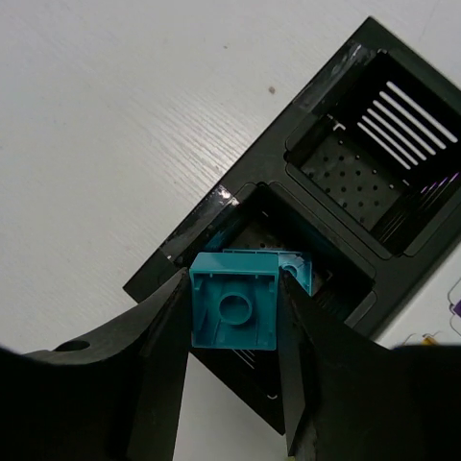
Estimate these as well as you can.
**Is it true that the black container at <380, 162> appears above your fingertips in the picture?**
Yes.

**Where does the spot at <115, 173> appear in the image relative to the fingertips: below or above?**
Above.

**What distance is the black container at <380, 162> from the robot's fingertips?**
Approx. 19.2 cm.

